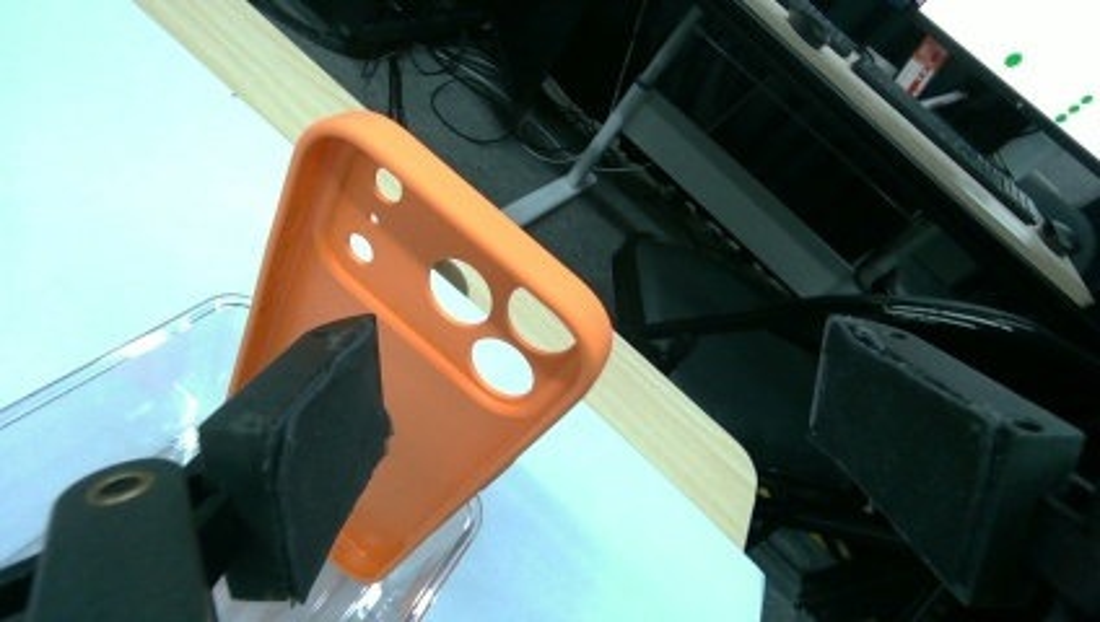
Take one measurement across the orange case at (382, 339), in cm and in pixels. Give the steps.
Real span ≈ 7.7 cm
Opposite edges: (275, 223), (502, 468)
Span in the image = √((502 − 275)² + (468 − 223)²) = 334 px
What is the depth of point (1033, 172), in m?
1.393
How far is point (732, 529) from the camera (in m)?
0.340
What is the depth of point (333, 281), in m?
0.136
